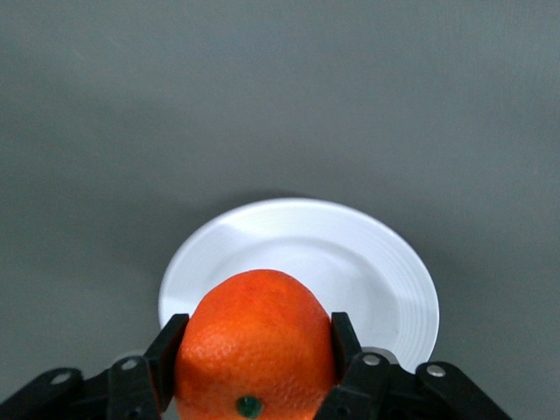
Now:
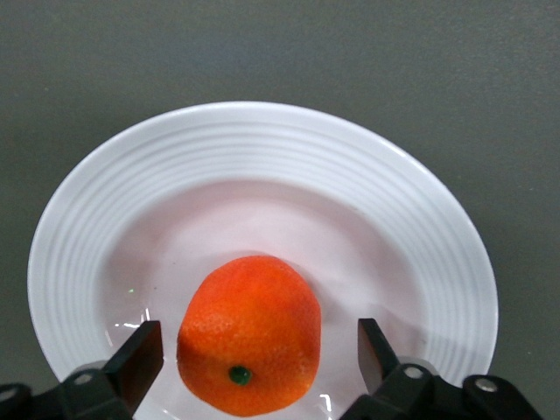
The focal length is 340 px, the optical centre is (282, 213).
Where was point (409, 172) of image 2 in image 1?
[394, 244]
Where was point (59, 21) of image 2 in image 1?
[199, 143]
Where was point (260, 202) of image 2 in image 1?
[309, 252]
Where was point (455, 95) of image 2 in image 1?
[423, 198]
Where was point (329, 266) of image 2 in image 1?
[346, 289]
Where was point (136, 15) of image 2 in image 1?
[246, 144]
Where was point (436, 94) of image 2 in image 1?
[413, 197]
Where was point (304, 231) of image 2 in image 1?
[333, 269]
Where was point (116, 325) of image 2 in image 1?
hidden
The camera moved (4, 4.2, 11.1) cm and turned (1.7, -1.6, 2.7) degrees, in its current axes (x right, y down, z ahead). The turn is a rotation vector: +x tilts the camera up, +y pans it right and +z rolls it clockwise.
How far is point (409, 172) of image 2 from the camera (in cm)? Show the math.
Same point in image 1: (394, 244)
Lens distortion: small
Without the rotation = (394, 244) rotated by (-1.7, 1.6, -2.7) degrees = (407, 249)
Shift in y = 249 − 172 = 77 px
Pixels from centre = 249 − 213 = 36 px
Depth = (focal length × move down − pixels from centre × move ahead) / shift = (340 × 4.2 − 36 × 11.1) / 77 = (1428 − 399.6) / 77 = 1028.4 / 77 = 13.4 cm
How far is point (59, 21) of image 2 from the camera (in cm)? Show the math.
Same point in image 1: (199, 143)
Lens distortion: small
Without the rotation = (199, 143) rotated by (-1.7, 1.6, -2.7) degrees = (206, 158)
Shift in x = 206 − 59 = 147 px
Pixels from centre = 206 − 282 = -76 px
Depth = (focal length × move right − pixels from centre × move ahead) / shift = (340 × 4 − (-76) × 11.1) / 147 = (1360 − (-843.6)) / 147 = 2203.6 / 147 = 15.0 cm
